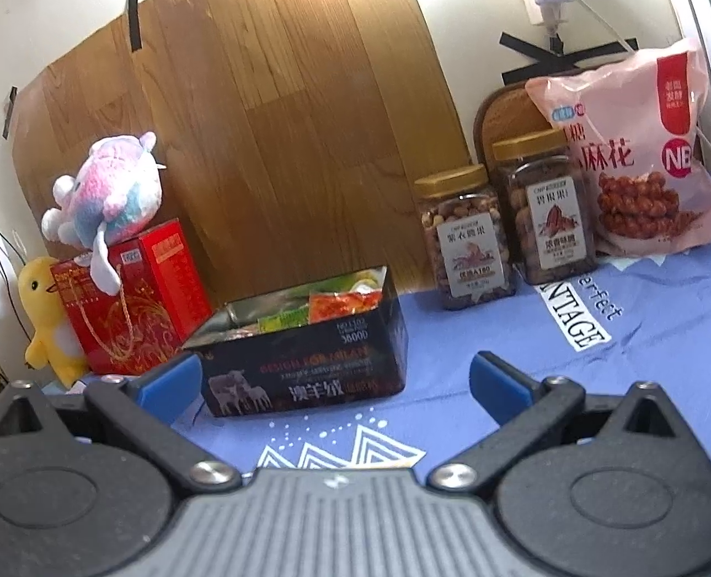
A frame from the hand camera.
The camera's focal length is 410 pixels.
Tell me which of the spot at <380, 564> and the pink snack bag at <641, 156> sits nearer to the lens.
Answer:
The spot at <380, 564>.
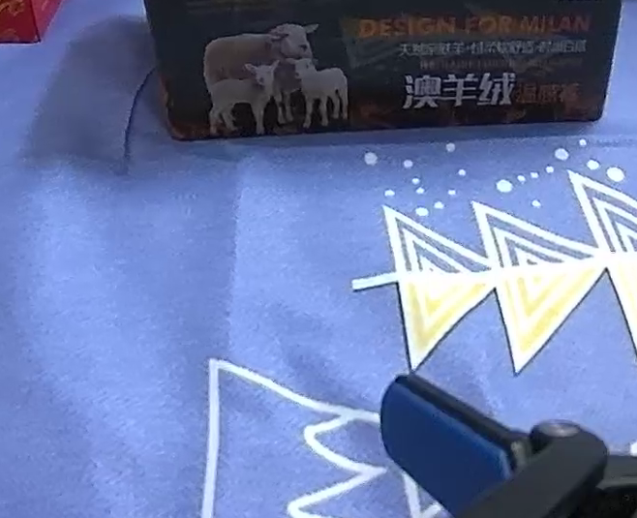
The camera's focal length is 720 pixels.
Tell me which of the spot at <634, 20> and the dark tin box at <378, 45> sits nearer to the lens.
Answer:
The dark tin box at <378, 45>.
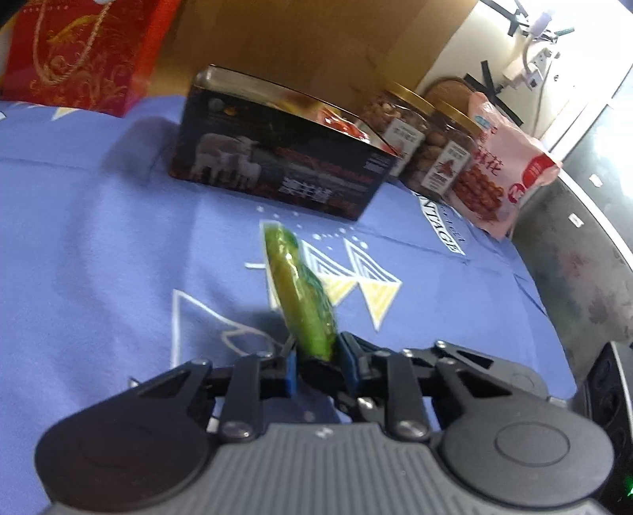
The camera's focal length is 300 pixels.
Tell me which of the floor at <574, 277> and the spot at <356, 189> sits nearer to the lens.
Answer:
The spot at <356, 189>.
